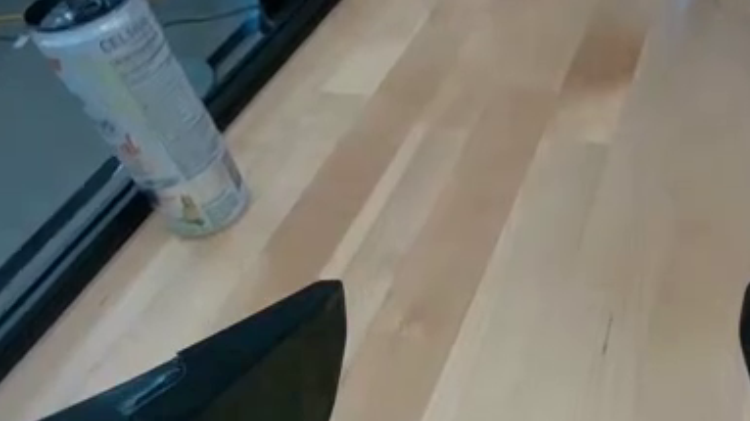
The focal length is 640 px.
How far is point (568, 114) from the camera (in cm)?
44.4
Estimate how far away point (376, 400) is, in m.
0.314
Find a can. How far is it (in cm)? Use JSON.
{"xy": [138, 98], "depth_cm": 33.1}
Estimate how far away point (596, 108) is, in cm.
44.3
